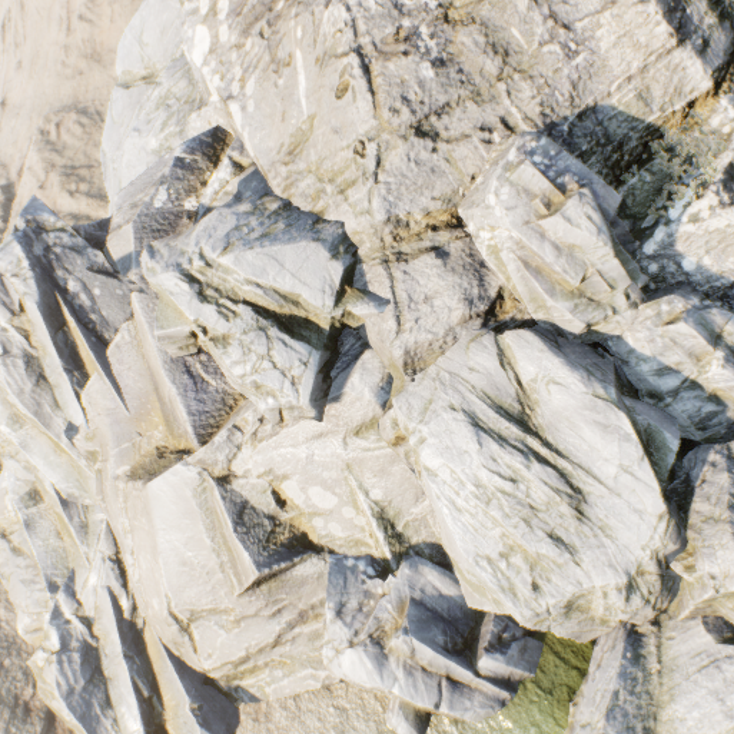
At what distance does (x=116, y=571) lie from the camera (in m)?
15.1

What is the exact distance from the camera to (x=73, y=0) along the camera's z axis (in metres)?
33.6

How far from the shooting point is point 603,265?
8.87m

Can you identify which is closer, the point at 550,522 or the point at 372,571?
the point at 550,522

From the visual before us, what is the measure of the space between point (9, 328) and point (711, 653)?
20.3m

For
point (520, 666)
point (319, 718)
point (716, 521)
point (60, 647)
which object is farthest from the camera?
point (60, 647)

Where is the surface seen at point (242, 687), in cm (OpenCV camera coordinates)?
(-358, 926, 1321)

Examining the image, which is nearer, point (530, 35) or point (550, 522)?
point (550, 522)

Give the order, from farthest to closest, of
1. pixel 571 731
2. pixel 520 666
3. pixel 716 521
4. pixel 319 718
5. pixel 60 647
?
pixel 60 647 → pixel 319 718 → pixel 520 666 → pixel 571 731 → pixel 716 521

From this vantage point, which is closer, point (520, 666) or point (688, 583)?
point (688, 583)

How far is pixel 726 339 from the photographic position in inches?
347

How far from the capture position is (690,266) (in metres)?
9.31

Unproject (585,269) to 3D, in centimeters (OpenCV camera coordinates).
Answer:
(436, -193, 899)

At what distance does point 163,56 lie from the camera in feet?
62.6

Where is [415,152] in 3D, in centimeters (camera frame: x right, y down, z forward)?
(113, -491, 1053)

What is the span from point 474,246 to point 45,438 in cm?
1570

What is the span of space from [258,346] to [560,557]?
8214mm

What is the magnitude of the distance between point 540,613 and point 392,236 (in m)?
8.81

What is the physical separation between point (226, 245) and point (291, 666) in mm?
11521

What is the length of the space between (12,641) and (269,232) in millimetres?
17694

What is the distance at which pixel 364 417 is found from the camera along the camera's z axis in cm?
1165

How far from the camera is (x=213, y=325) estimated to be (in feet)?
38.0

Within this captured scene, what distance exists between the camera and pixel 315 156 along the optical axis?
1155 cm
